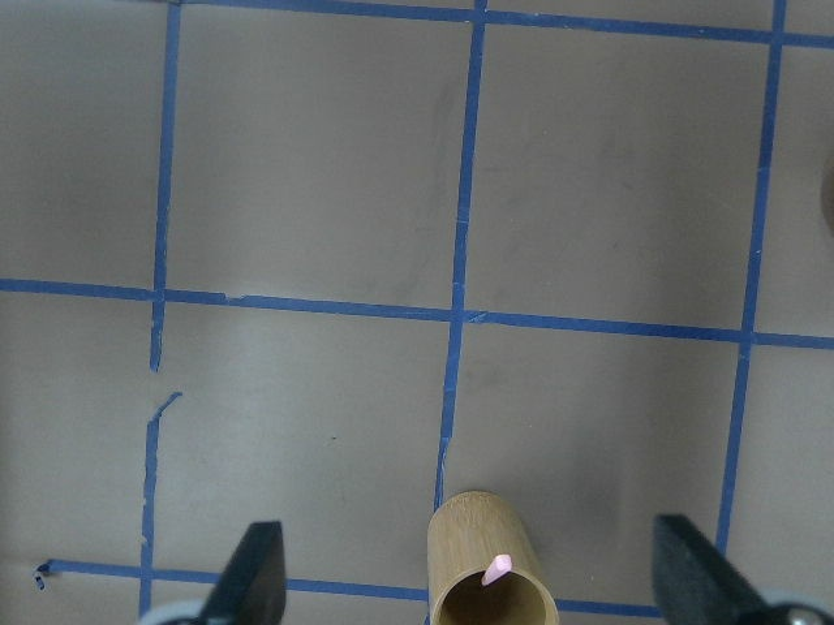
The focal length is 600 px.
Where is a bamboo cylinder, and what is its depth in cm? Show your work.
Pixel: (476, 527)
Endpoints: (429, 557), (536, 557)
Size in the image = 536 - 429 = 107 px
Physical size ~ 7.8 cm
Distance from the camera = focal length * physical size / size in the image = 600 * 7.8 / 107 = 43.7 cm
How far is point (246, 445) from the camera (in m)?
0.51
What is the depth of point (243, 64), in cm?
48.3
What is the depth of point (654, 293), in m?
0.49
